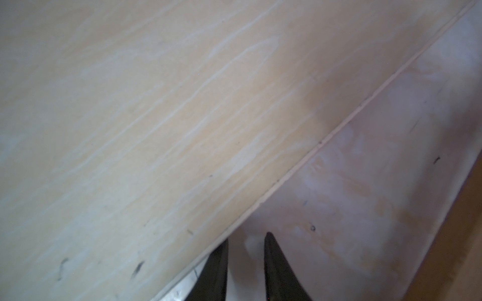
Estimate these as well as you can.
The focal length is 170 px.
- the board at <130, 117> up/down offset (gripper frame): 64 millimeters up
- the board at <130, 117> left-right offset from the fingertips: 54 millimeters left
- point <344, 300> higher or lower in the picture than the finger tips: lower
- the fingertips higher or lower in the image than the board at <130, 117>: lower
